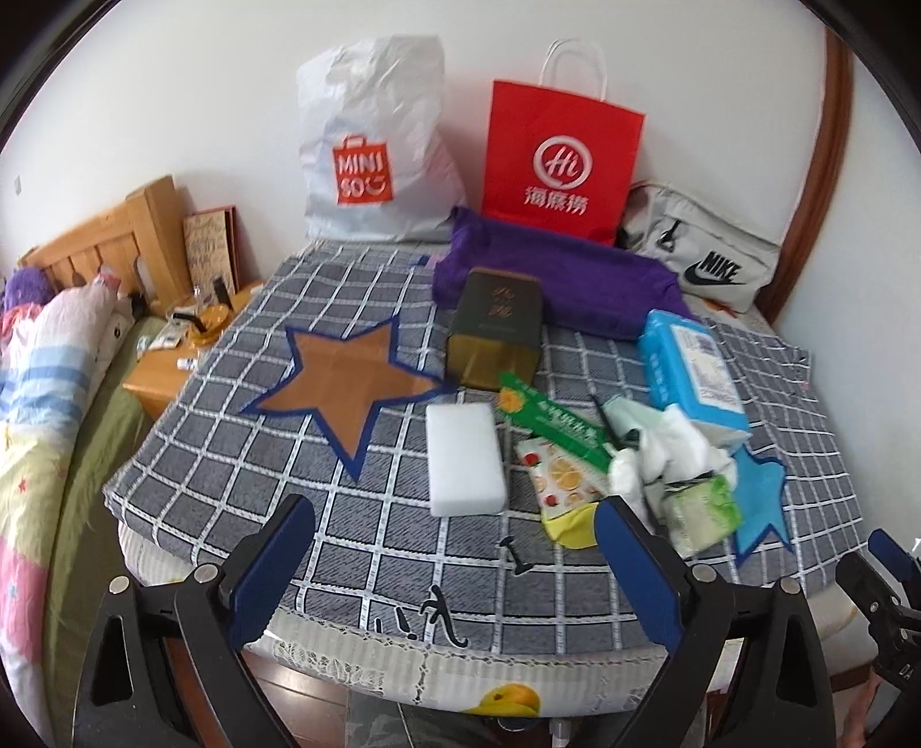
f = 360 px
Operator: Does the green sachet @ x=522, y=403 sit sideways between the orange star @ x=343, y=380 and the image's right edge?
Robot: yes
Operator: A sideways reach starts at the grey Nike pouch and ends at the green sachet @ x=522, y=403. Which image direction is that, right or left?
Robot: left
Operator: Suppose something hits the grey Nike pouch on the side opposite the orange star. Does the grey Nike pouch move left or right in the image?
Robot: left
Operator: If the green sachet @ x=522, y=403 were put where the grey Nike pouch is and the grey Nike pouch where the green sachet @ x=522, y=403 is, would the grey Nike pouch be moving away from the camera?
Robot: no
